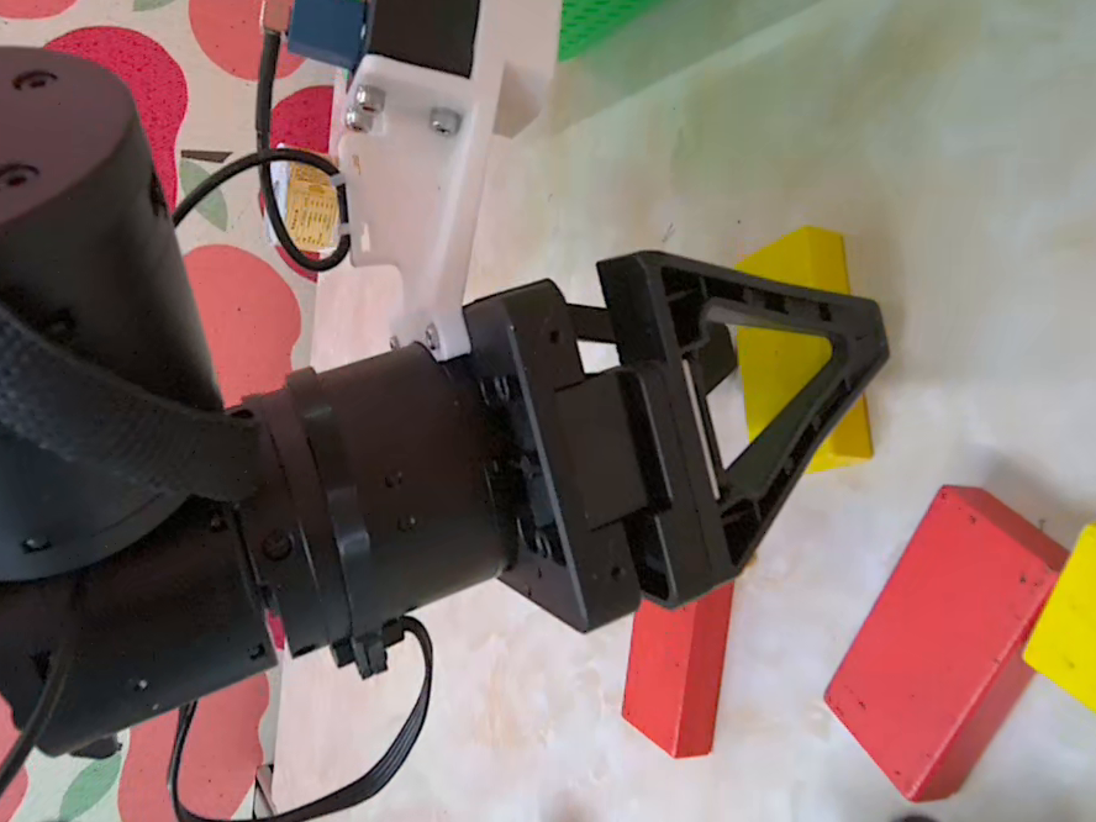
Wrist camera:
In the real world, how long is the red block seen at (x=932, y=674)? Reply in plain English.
I'd guess 2.5 in.
